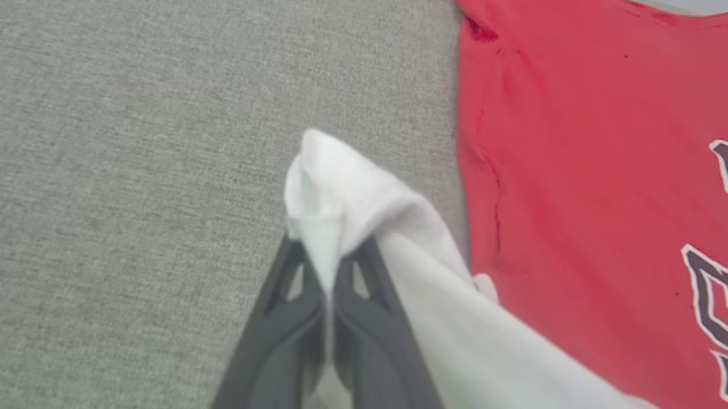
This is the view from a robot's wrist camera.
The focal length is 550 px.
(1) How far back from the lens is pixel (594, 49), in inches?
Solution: ~12.6 in.
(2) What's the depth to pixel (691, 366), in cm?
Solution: ~19.7 cm.
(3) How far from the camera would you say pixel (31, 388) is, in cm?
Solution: ~14.6 cm.
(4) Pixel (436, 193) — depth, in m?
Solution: ~0.217 m.
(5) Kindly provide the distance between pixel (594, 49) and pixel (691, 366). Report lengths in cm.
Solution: ~19.3 cm.
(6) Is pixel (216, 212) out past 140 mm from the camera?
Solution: Yes.
